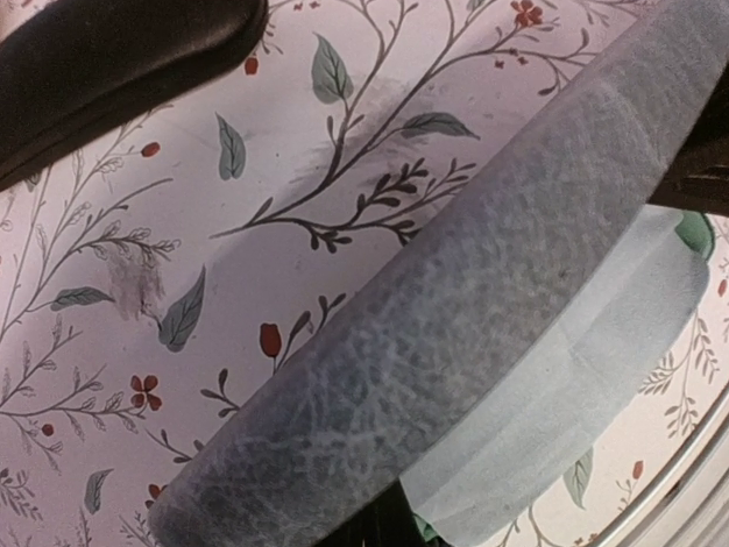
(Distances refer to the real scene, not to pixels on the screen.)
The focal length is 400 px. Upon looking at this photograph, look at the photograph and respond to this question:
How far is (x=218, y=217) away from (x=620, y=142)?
4.72 inches

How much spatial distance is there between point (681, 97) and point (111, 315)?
0.173 metres

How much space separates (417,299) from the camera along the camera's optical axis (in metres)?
0.042

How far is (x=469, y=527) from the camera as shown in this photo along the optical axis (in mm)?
121

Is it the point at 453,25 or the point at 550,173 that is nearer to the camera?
the point at 550,173

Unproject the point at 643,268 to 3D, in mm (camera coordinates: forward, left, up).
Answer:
(118, -99, 1)

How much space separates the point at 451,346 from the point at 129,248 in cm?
13.0

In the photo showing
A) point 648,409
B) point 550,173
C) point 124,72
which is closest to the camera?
point 550,173

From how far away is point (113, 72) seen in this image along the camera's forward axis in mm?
101

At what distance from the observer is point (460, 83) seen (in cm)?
13.0

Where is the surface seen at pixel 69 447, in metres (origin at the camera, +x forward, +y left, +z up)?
(0.126, 0.125, -0.075)

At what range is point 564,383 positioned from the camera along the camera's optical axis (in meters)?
0.120

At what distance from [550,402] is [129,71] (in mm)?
178

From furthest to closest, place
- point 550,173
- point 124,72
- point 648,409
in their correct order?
point 648,409 → point 124,72 → point 550,173

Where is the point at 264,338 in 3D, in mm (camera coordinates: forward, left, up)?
(127, 33, -21)

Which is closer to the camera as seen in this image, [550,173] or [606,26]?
[550,173]

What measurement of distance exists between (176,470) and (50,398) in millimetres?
66

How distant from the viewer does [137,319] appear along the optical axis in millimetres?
128

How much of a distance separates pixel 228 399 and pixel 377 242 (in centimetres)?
7.4

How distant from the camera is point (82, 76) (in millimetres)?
99

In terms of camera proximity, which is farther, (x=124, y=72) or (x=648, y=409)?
(x=648, y=409)

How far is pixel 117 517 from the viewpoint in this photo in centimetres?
12.4

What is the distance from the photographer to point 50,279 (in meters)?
0.129
